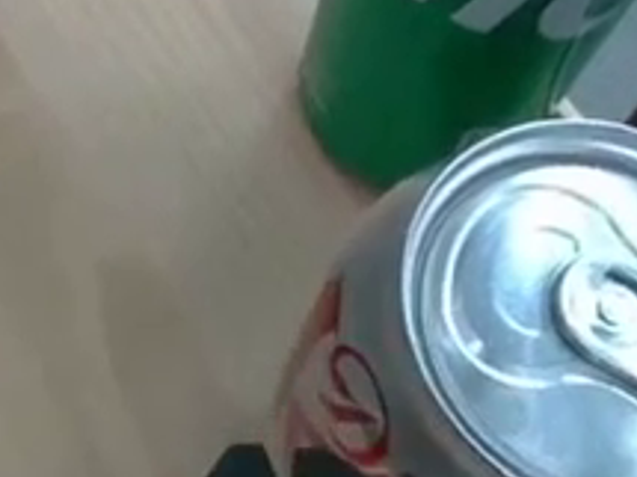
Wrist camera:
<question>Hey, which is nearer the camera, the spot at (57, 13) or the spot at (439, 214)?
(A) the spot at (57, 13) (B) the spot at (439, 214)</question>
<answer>(B) the spot at (439, 214)</answer>
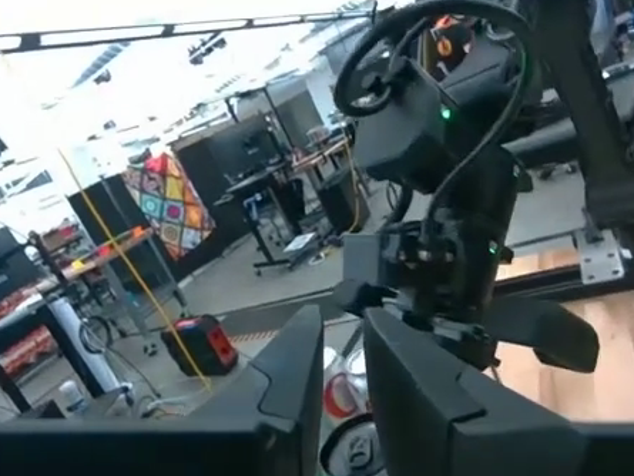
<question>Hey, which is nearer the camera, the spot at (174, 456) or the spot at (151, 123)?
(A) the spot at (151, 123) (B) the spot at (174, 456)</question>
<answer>(B) the spot at (174, 456)</answer>
